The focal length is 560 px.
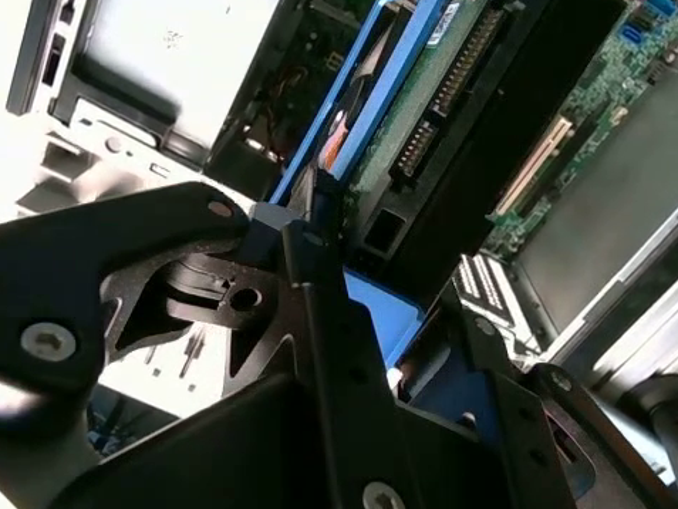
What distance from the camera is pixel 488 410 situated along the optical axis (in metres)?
0.098

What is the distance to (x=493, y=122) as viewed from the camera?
12.3 centimetres

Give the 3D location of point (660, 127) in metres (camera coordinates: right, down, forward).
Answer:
(0.219, -0.087, 0.388)

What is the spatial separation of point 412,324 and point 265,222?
0.042 meters

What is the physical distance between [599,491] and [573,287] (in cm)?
30.0

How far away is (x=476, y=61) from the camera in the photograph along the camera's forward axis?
121 mm

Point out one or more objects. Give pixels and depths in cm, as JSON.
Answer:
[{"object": "disk", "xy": [468, 74], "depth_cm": 12.2}]

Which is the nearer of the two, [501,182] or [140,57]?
[501,182]

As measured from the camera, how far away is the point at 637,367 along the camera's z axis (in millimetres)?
558

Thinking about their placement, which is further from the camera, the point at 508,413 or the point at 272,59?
the point at 272,59

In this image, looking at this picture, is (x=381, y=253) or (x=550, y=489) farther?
(x=381, y=253)

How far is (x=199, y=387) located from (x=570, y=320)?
1.270 ft

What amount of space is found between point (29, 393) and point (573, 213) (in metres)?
0.431

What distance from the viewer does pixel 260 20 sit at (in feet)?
0.895

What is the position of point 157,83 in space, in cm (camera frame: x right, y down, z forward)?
(-9.3, -8.8, 28.7)

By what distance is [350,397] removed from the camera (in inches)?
3.14

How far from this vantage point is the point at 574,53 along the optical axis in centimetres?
12.0

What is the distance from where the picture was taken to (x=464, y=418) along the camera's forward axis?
0.105m
